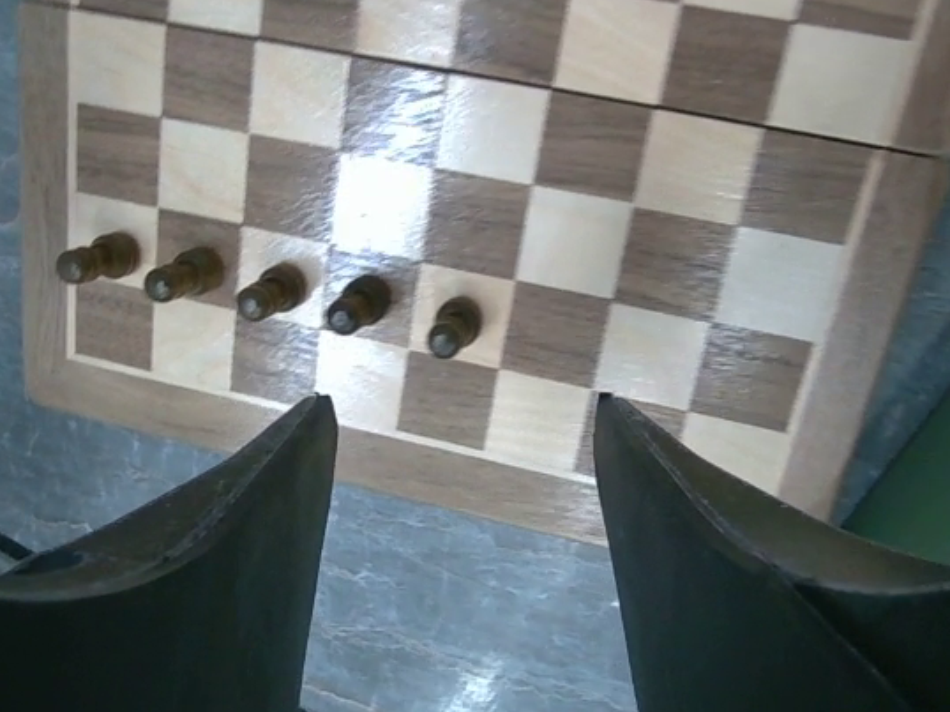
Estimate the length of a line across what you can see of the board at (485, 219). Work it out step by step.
True size ≈ 28.9 cm
Edges: (25, 219), (931, 219)
Size in the image = 931 - 25 = 906 px
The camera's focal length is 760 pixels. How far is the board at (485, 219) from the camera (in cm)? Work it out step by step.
Depth = focal length * true size / size in the image = 760 * 28.9 / 906 = 24.2 cm
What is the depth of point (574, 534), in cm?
25.9
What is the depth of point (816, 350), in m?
0.227
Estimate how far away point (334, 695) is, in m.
0.326
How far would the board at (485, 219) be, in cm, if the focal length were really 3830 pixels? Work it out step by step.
Depth = focal length * true size / size in the image = 3830 * 28.9 / 906 = 122.2 cm
